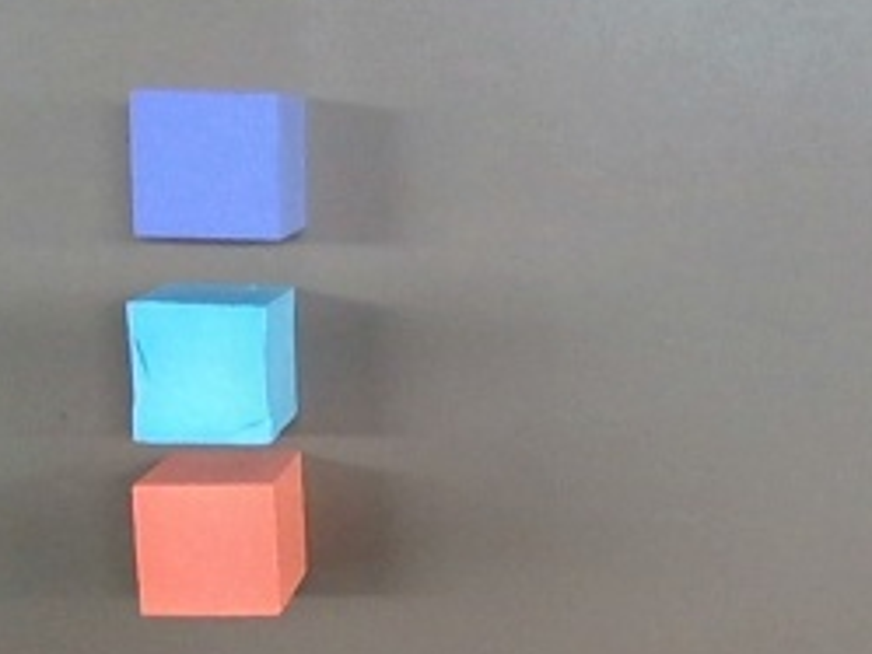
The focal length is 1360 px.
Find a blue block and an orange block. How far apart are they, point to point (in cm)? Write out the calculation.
Blue block: pixel (218, 159), depth ≈ 55.8 cm
Orange block: pixel (218, 515), depth ≈ 59.2 cm
Gap across the image ≈ 15.1 cm
Depth gap = 59.2 - 55.8 = 3.4 cm
Distance = √(gap across the image² + depth gap²) = √(15.1² + 3.4²) = 15.5 cm
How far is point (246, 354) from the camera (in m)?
0.58
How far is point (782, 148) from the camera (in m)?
0.62
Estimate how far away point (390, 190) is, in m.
0.62
